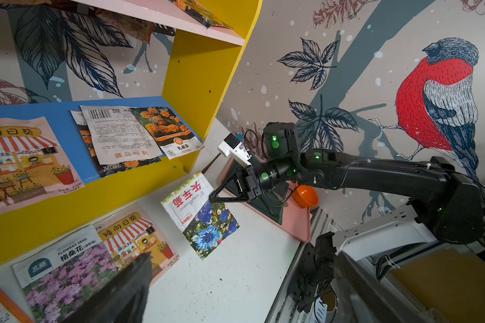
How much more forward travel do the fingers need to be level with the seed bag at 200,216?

23.4 centimeters

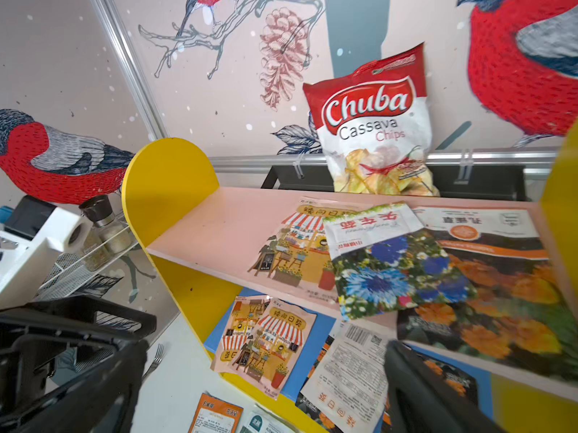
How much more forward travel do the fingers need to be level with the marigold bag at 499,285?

9.4 centimeters

